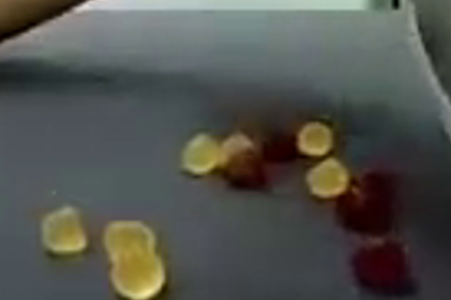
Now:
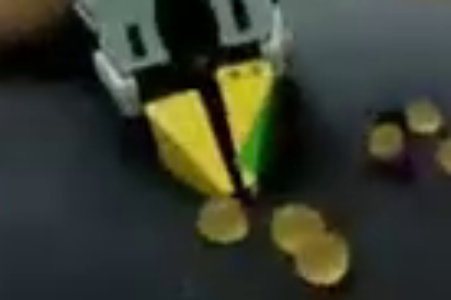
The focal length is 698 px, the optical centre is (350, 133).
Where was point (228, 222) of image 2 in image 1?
[66, 232]
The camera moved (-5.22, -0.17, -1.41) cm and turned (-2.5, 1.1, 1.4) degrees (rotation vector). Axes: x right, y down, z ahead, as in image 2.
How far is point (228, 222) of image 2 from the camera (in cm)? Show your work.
Match in image 1: (66, 232)
Lens distortion: too large to triangulate
Depth: about 21.7 cm
